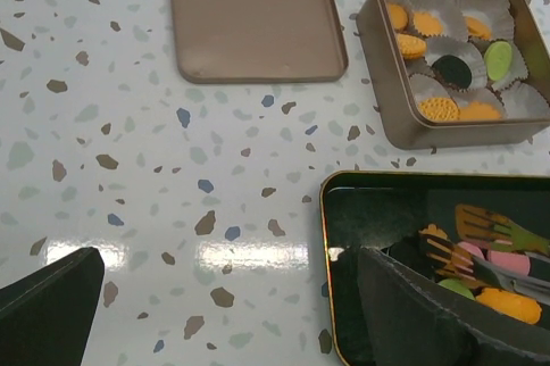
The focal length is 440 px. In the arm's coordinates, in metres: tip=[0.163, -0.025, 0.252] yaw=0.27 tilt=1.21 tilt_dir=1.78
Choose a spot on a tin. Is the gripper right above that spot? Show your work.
Tin: at (373, 77)
Where the gripper would land: (191, 313)
Offset right in the picture ≈ 0.185 m
Offset up in the picture ≈ 0.252 m
Picture right, in the arm's axes = (cos(yaw), sin(yaw)) = (cos(0.27), sin(0.27)) = (0.964, 0.267)
Picture up, in the arm's axes = (-sin(yaw), cos(yaw)) = (-0.267, 0.964)
Move = offset right · picture right + offset up · picture up = 0.185 · (0.964, 0.267) + 0.252 · (-0.267, 0.964) = (0.111, 0.292) m
New position = tip + move = (0.163, -0.025) + (0.111, 0.292) = (0.274, 0.267) m
Distance to move = √(0.111² + 0.292²) = 0.312 m
Lined up (within 0.02 m)? 0.312 ≥ 0.02, so no
